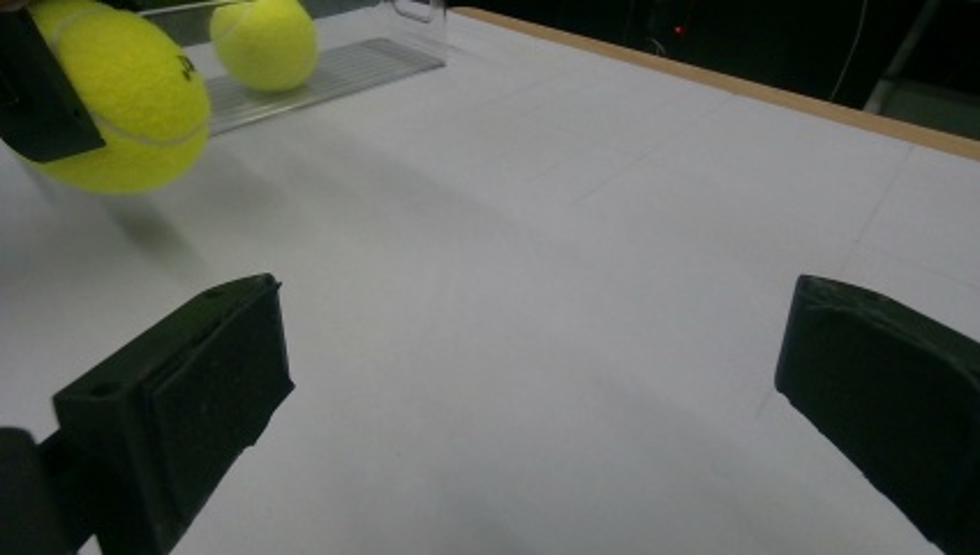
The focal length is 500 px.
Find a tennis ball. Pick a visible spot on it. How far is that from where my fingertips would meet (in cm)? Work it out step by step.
Where the fingertips would meet: pixel (528, 306), depth ~ 11.2 cm
Tennis ball: pixel (264, 33), depth ~ 29.4 cm
Ahead = object depth - fingertip depth = 29.4 - 11.2 = 18.2 cm
Right of the fingertips ~ -14.1 cm
Down from the fingertips ~ -15.0 cm
Distance = sqrt(ahead**2 + right**2 + down**2) = sqrt(18.2**2 + (-14.1)**2 + (-15.0)**2) = 27.5 cm
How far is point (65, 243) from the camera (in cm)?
22.2
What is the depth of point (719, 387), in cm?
17.5
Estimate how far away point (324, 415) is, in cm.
16.2
